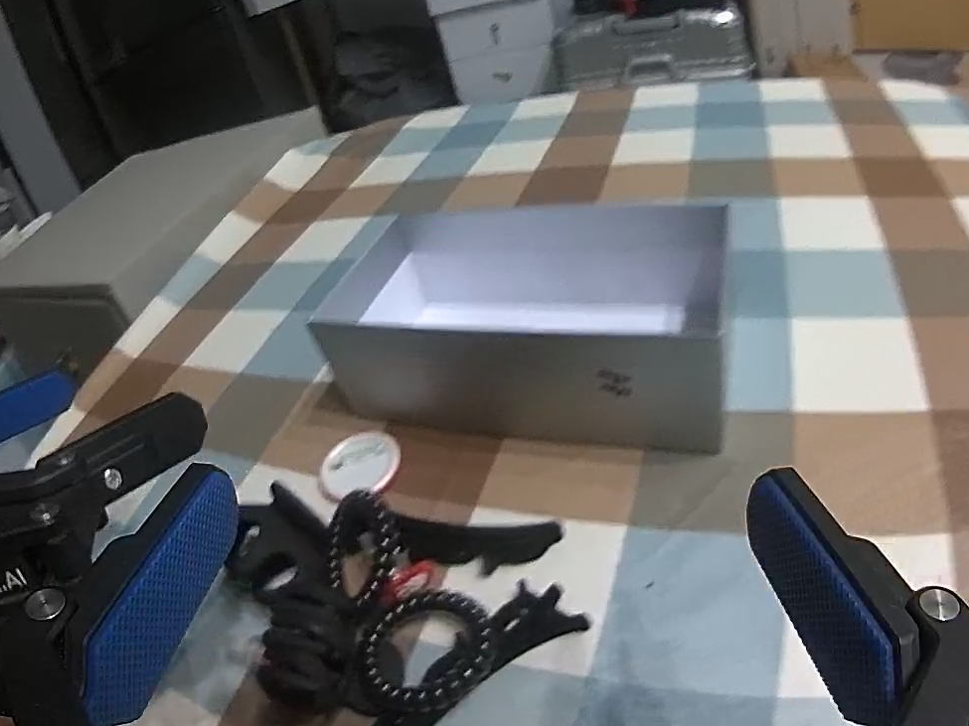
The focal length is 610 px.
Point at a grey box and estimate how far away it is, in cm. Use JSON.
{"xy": [477, 293], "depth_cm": 35.4}
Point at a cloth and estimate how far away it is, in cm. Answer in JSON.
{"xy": [929, 348], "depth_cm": 24.1}
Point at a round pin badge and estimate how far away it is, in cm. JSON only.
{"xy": [367, 459], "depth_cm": 27.9}
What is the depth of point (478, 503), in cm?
24.8
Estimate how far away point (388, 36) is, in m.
1.975
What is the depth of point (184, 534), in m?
0.085
